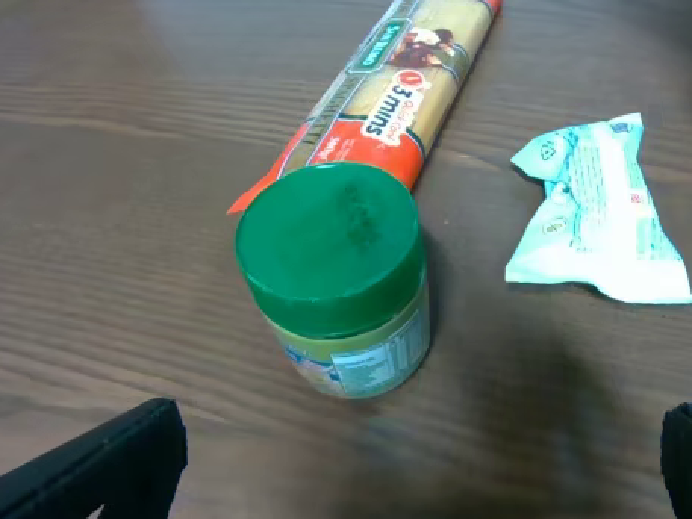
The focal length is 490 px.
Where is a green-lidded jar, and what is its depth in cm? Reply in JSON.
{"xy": [329, 232], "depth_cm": 17.1}
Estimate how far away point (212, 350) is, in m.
0.24
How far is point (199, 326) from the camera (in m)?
0.25
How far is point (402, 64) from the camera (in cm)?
32.8
